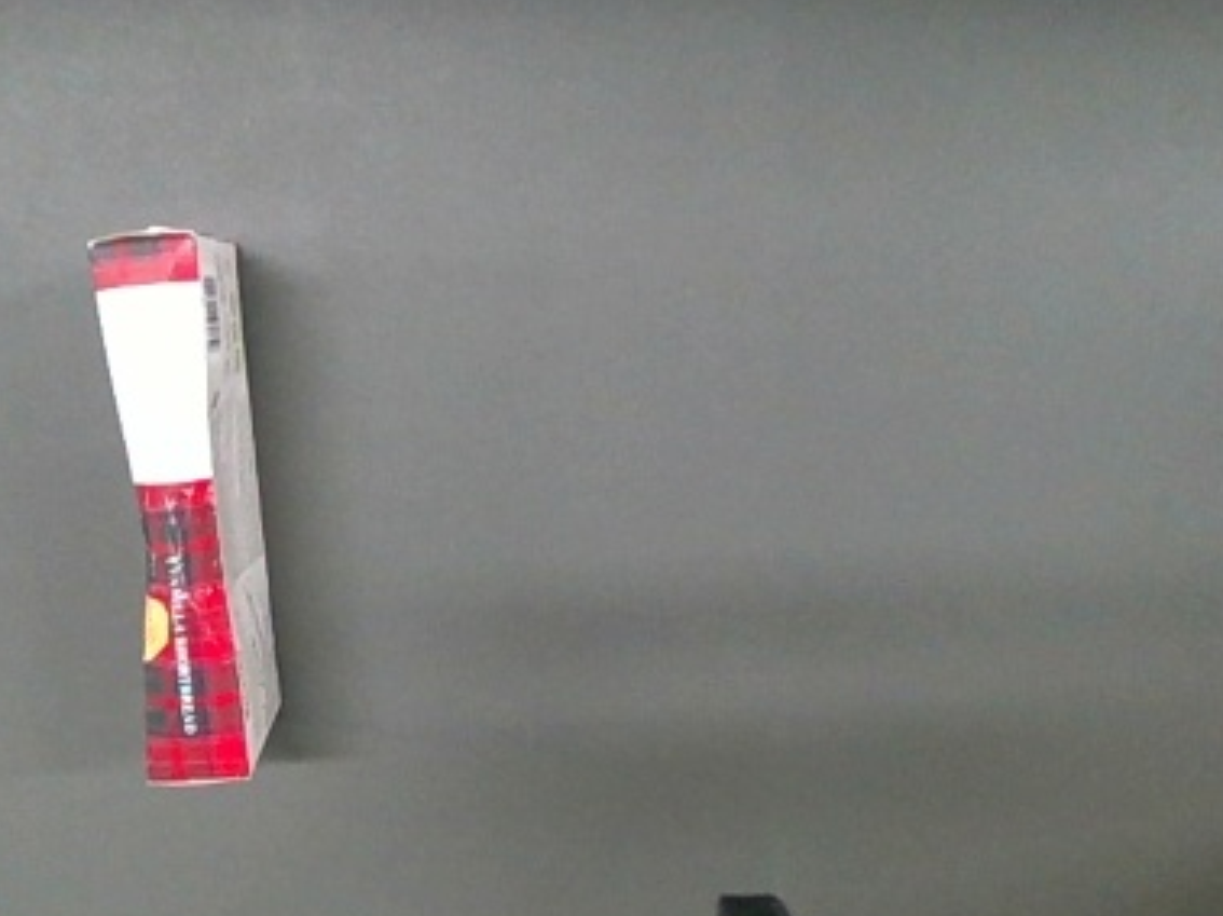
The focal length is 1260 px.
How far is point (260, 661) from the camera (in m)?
0.51
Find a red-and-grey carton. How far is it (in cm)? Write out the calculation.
Pixel: (189, 503)
Edge pixels: (159, 227), (222, 780)
Size in pixels = sqrt((222 - 159)^2 + (780 - 227)^2) = 557 px
Real size ≈ 21.2 cm
Distance = focal length * real size / size in pixels = 1260 * 21.2 / 557 = 48.0 cm
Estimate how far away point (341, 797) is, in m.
0.56
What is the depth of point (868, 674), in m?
0.55
